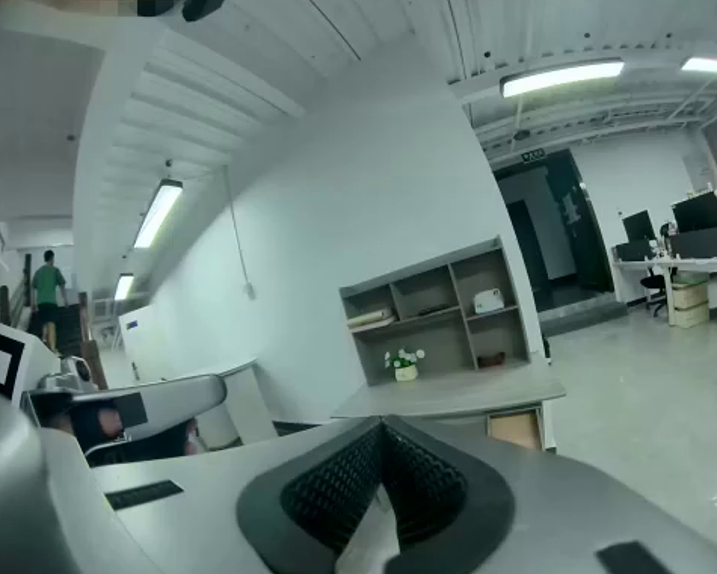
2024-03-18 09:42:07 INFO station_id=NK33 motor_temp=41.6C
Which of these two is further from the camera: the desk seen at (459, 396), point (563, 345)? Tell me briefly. The farther one is point (563, 345).
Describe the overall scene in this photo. This is a wide, distorted view of an indoor workspace with white walls and long ceiling lights, with grey gripper parts in the foreground. A grey shelving unit with a work surface stands against the wall in the middle, and there are desks with monitors on the right. On the left, a person in a green top is on a staircase.
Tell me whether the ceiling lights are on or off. The ceiling lights are on.
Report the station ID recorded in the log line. The station ID is NK33.
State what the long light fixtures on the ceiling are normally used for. They are used to light up the room.
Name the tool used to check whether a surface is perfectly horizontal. A spirit level.
